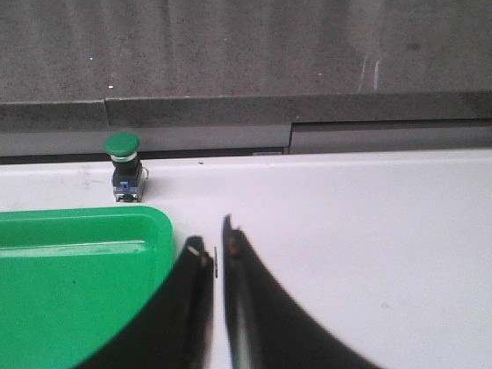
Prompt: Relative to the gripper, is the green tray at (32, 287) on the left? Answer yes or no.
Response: yes

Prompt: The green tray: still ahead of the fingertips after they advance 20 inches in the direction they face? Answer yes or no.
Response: no

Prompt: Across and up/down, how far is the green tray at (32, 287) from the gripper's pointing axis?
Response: 6.7 inches to the left, 7.7 inches down

